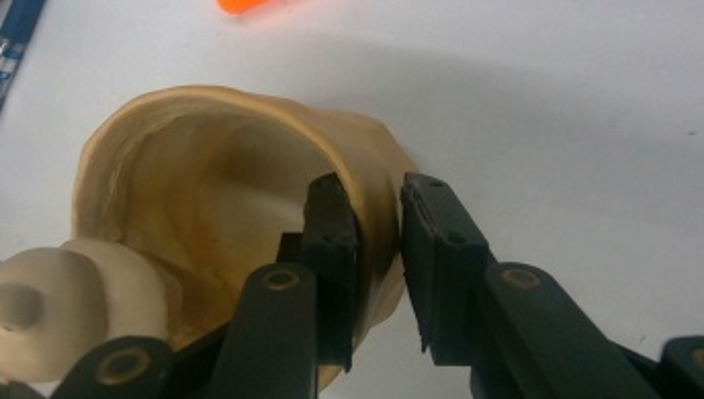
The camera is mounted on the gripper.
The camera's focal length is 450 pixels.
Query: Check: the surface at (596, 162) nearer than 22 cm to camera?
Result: Yes.
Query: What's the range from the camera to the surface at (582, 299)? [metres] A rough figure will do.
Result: It's about 0.14 m away.
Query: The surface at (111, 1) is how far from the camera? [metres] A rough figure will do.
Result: That's 0.20 m.
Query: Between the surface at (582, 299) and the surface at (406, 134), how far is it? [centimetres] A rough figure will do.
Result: It's about 8 cm.
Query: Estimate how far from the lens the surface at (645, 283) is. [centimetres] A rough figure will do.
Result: 13 cm.
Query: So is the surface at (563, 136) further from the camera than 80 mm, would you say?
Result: Yes.
